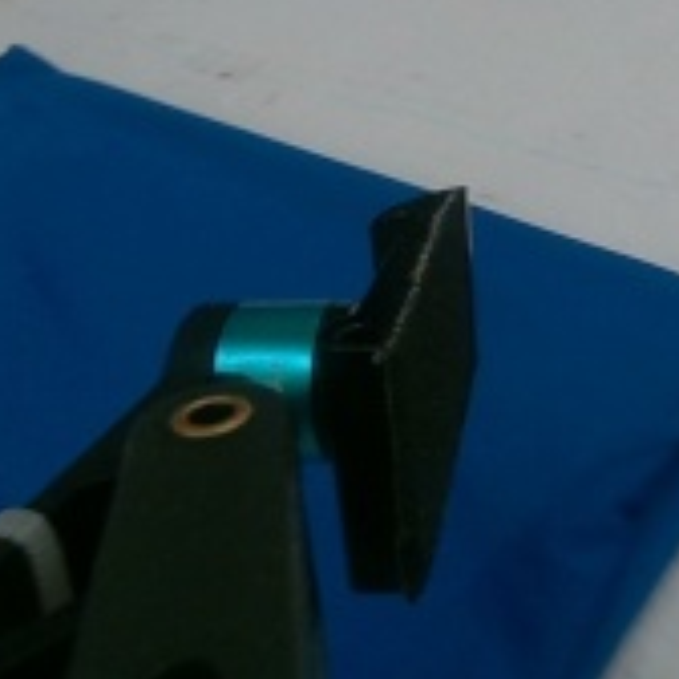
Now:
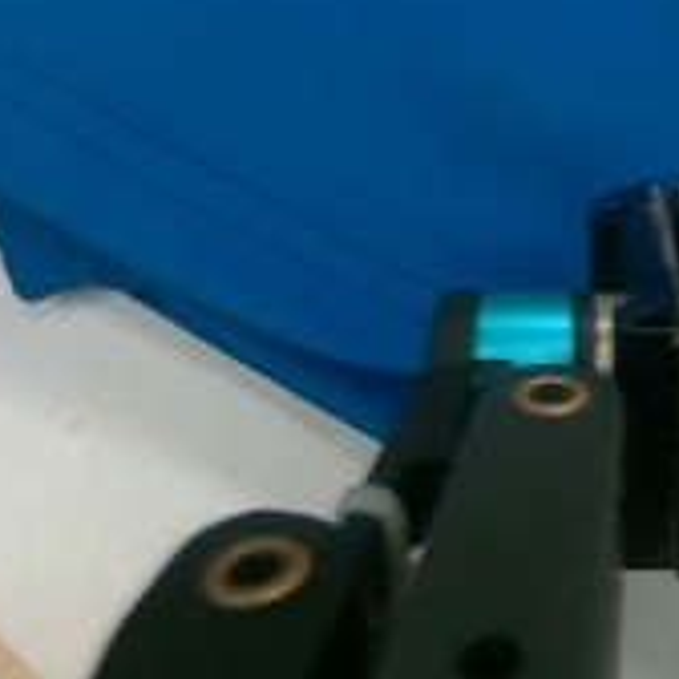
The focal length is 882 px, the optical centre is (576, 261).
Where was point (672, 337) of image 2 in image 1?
on the gripper
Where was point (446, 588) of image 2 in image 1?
on the gripper
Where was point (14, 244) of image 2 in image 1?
out of view
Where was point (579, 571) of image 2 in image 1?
on the gripper
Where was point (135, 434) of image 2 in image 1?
out of view
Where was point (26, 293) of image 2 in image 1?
out of view
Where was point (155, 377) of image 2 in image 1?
out of view
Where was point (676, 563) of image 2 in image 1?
on the gripper
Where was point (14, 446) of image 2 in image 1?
out of view
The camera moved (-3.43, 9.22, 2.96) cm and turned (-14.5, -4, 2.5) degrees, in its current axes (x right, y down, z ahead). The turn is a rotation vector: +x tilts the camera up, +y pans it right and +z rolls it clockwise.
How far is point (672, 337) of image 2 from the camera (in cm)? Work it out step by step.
Match in image 1: it moves with the camera, so can't triangulate
Estimated depth ≈ 8.0 cm
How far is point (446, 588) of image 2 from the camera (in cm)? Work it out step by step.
Match in image 1: it moves with the camera, so can't triangulate
Estimated depth ≈ 5.3 cm
